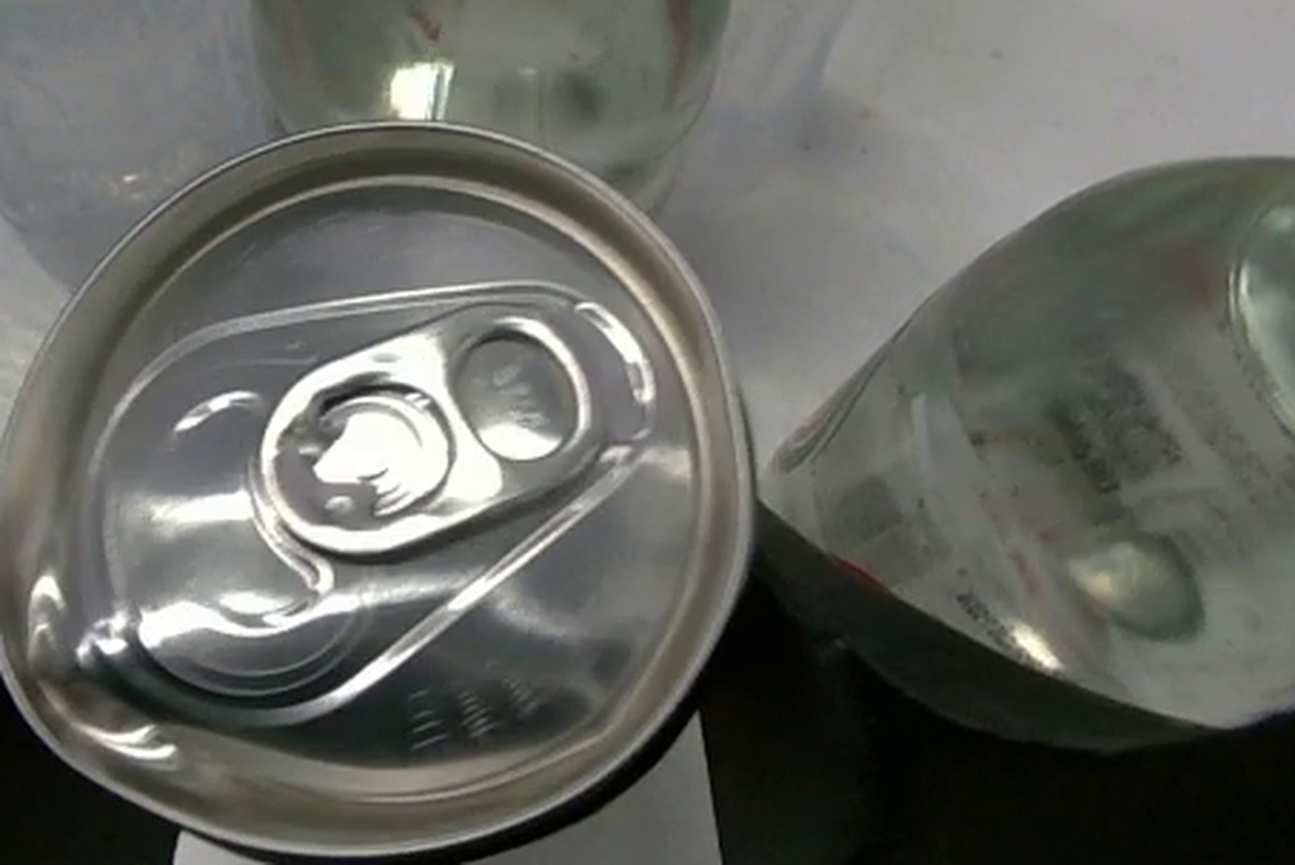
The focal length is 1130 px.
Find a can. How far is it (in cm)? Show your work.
Location: (366, 603)
Edge pixels: (221, 841), (535, 150)
Size in the image = sqrt((535 - 221)**2 + (841 - 150)**2) = 759 px
Real size ~ 6.3 cm
Depth = focal length * real size / size in the image = 1130 * 6.3 / 759 = 9.4 cm
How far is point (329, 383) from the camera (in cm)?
9.4
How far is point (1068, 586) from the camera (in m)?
0.12
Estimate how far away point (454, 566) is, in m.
0.09
